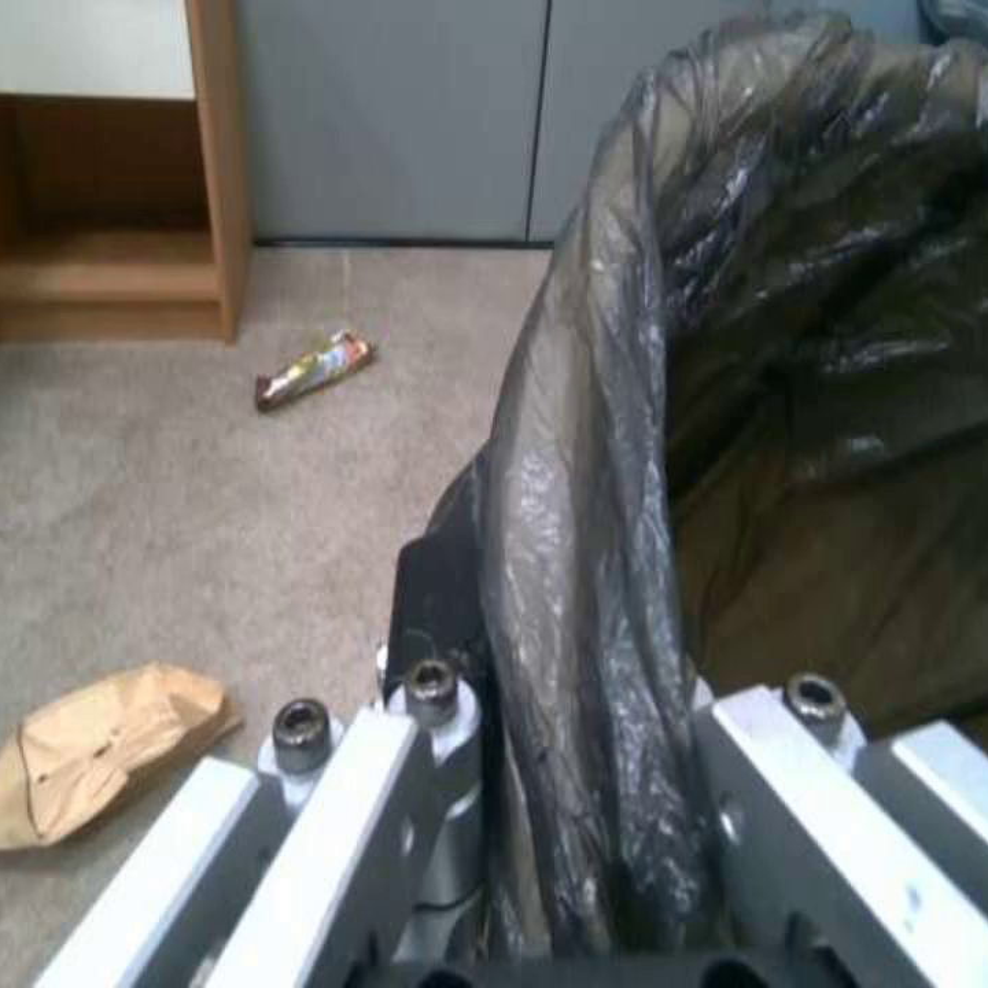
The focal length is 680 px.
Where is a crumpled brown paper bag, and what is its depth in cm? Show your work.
Location: (78, 756)
Edges: (45, 705), (112, 807)
Span in pixels = sqrt((112 - 45)^2 + (807 - 705)^2) = 122 px
Real span: about 9.0 cm
Distance = focal length * real span / span in pixels = 680 * 9.0 / 122 = 50.2 cm
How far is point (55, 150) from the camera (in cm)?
108.6
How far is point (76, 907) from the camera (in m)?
0.495
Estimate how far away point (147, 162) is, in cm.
111.8
